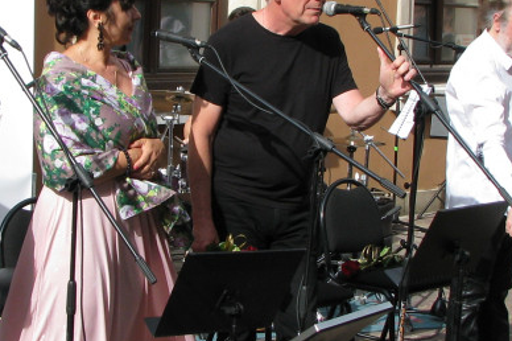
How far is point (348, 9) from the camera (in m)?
4.594
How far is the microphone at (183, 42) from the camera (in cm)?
444.5
